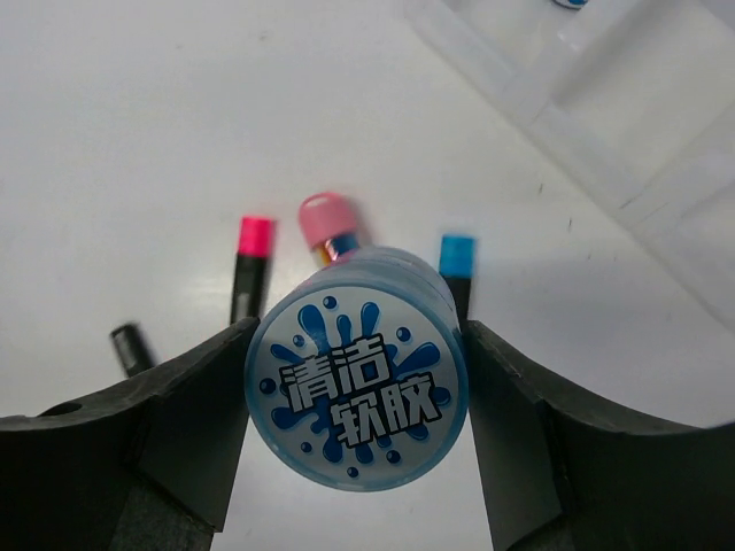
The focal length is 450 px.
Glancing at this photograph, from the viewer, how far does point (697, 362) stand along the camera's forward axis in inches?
13.37

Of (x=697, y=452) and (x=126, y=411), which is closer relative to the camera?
(x=697, y=452)

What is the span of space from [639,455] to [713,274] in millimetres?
327

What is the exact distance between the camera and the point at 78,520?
0.06 meters

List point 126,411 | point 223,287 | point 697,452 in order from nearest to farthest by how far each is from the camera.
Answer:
point 697,452, point 126,411, point 223,287

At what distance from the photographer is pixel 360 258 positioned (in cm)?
14.7

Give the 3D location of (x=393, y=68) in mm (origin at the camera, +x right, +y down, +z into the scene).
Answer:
(13, -174, 382)

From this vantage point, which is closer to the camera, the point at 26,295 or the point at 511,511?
the point at 511,511

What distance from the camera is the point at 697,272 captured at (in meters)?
0.31

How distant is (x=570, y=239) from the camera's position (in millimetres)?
357

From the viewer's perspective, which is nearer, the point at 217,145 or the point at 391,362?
the point at 391,362

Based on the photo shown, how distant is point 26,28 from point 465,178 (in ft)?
1.49

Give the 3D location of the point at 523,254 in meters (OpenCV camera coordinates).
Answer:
(0.117, -0.014, 0.362)

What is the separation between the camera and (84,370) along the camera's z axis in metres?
0.42

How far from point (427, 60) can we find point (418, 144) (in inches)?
2.84

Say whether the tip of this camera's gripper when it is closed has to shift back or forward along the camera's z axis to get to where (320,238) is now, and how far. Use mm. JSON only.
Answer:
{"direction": "forward", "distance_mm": 198}

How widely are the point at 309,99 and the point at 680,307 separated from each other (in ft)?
1.13

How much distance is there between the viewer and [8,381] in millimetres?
429

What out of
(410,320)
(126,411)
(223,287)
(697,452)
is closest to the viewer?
(697,452)

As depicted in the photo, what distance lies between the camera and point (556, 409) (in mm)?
75

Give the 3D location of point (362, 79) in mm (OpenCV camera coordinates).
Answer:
(-13, -166, 386)

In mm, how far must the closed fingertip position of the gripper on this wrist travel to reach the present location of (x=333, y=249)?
204

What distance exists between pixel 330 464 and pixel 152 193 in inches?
14.55

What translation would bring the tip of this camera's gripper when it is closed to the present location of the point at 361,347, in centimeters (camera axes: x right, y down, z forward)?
(0.2, 0.0, -3.1)

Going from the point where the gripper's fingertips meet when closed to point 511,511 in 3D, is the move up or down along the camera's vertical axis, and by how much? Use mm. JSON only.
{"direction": "down", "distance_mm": 29}

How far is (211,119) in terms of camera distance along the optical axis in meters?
0.41

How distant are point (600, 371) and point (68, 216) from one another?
49.2cm
